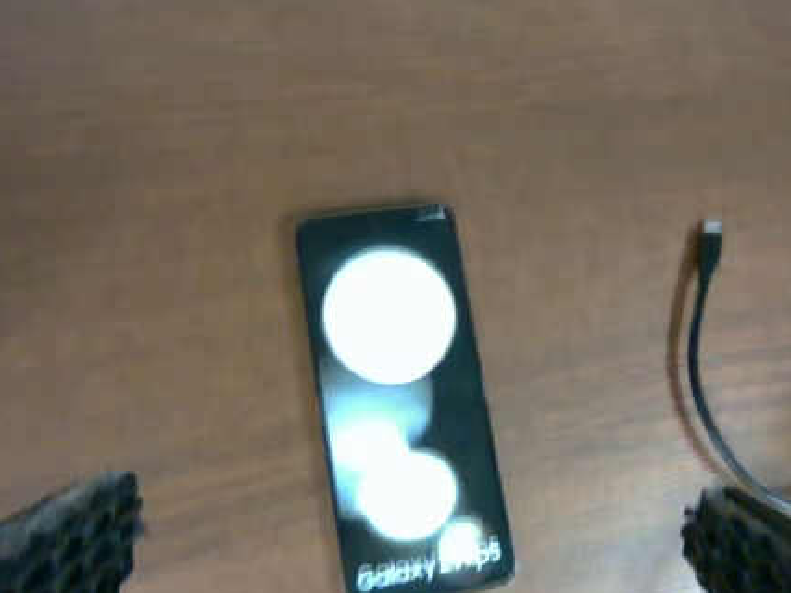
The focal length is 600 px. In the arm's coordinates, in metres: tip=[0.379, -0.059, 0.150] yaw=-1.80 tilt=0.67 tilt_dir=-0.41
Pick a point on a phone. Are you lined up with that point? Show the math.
Phone: at (391, 328)
Going straight down, the gripper lands at: (369, 460)
Error right in the image: about 0.008 m
Error up in the image: about 0.055 m
Image right, in the arm's axes = (cos(yaw), sin(yaw)) = (cos(-1.80), sin(-1.80)) = (-0.227, -0.974)
Image up, in the arm's axes = (-sin(yaw), cos(yaw)) = (0.974, -0.227)
Move = error right * image right + error up * image up = 0.008 * (-0.227, -0.974) + 0.055 * (0.974, -0.227) = (0.052, -0.020) m
New position = tip + move = (0.379, -0.059) + (0.052, -0.020) = (0.431, -0.079) m
Length of the move = sqrt(0.052^2 + (-0.020)^2) = 0.056 m
Lined up (within 0.02 m)? 0.056 >= 0.02, so no
